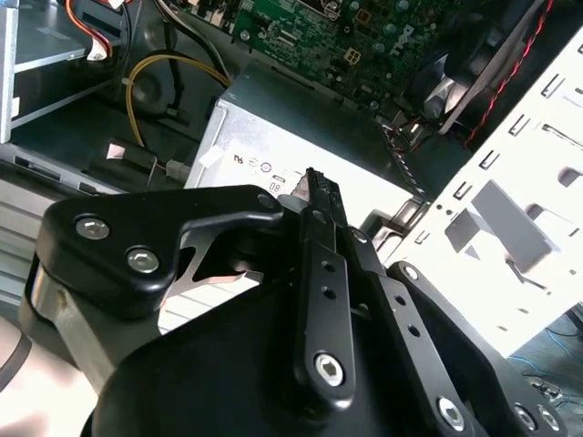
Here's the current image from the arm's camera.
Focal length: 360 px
### Could you check if point column 526, row 88 is closer to the camera than 80mm?
[A] No
[B] Yes
A

### Work out how far point column 557, row 375 is from the camera's viewpoint.
[A] 1109mm
[B] 1799mm
B

### Where along the depth axis is point column 177, row 380, counting from the camera?
[A] 121mm
[B] 59mm
B

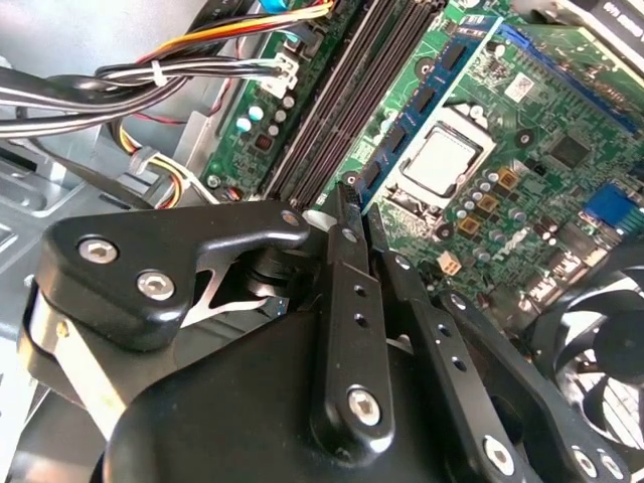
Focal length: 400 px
### Could you check if point column 530, row 215 is closer to the camera than 600mm?
[A] Yes
[B] No
A

### Work out how far point column 543, row 45 is from the camera's viewpoint.
[A] 381mm
[B] 1585mm
[C] 187mm
[D] 777mm
C

### Where along the depth axis is point column 561, row 89, counting from the camera?
[A] 222mm
[B] 127mm
A

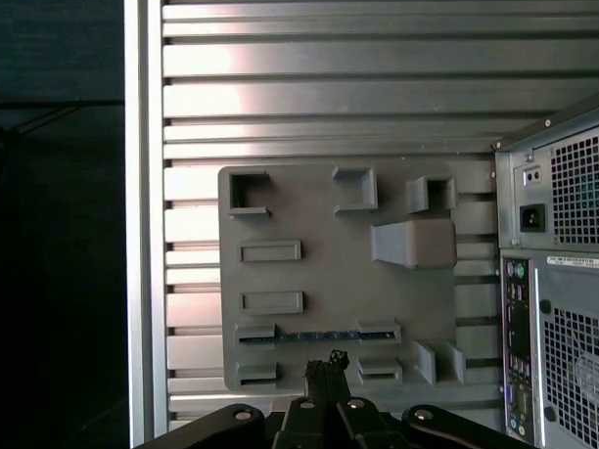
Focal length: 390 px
### Could you check if point column 72, row 157 is closer to the camera than 1900mm?
[A] No
[B] Yes
B

### Work out how far point column 589, row 177 is from the camera's viewpoint.
[A] 504mm
[B] 267mm
B

### Where along the depth axis is point column 328, row 163, counting from the camera?
[A] 365mm
[B] 183mm
A

